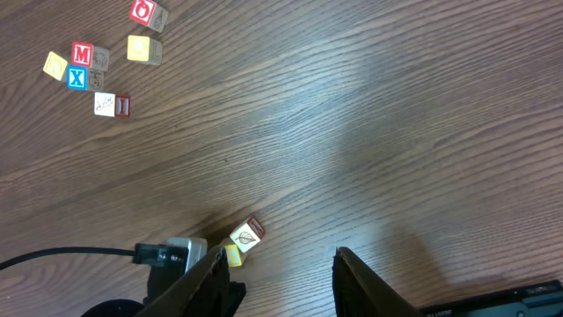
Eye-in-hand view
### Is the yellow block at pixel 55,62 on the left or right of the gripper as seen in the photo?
left

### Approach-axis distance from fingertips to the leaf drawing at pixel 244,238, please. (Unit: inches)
8.6

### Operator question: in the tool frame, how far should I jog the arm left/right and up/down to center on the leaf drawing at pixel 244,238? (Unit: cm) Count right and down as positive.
-4.5, 17.6

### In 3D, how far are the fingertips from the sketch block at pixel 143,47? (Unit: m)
0.358

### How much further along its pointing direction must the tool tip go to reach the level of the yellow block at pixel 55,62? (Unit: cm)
32.7

